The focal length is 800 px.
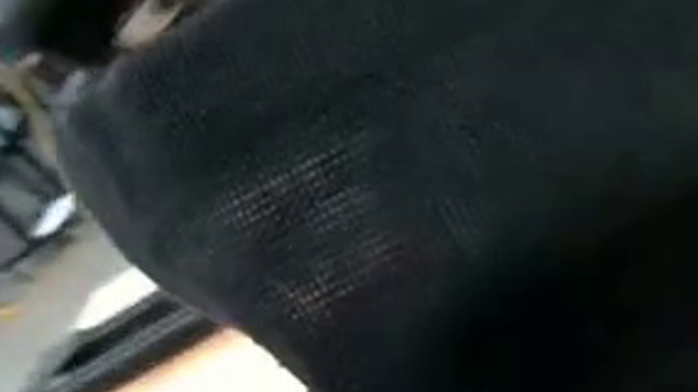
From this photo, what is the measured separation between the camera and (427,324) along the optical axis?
0.264ft

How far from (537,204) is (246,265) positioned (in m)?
0.030

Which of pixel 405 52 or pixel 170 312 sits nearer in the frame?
pixel 405 52

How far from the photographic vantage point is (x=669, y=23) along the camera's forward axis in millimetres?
85

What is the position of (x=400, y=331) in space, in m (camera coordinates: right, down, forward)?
(0.005, 0.014, 0.080)

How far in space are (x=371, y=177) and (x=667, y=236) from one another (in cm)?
3.2

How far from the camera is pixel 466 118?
82mm

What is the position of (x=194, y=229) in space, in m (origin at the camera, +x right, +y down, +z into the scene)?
(-0.016, 0.003, 0.080)

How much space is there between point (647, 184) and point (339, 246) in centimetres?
3.2

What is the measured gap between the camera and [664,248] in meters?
0.084

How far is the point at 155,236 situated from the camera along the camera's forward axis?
0.081 metres

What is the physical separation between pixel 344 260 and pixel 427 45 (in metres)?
0.024

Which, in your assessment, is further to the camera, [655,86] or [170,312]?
[170,312]

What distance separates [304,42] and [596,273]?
0.039m

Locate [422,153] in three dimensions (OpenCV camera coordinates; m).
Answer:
(0.007, -0.004, 0.081)

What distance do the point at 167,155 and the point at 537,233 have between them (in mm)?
38

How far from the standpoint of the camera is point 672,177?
82 millimetres

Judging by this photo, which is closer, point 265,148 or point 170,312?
point 265,148

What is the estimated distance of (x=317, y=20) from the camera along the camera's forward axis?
83 millimetres

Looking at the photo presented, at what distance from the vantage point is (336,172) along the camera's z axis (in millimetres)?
81

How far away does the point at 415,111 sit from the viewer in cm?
8.2
